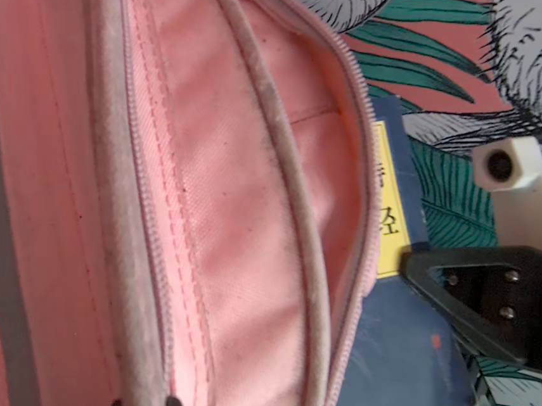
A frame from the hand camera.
Range to point 87,211 (centimetres)? Answer in JSON.
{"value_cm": 8.8}

Find the depth of point 149,216. I need it in centimetres. Answer in JSON.
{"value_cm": 9.3}

For this image, is point 309,318 less than 8 cm away from the camera? Answer in JSON.
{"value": false}

Please identify which of point 236,220 and point 148,233 is nearest the camera. Answer in JSON.
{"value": "point 148,233"}

For my depth test, please say which of point 316,283 and point 512,82 is the farther object. Answer in JSON.
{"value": "point 512,82"}

What is the Euclidean distance between point 149,216 and point 87,211 (centimetres)? Answer in JSON.
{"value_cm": 1.4}

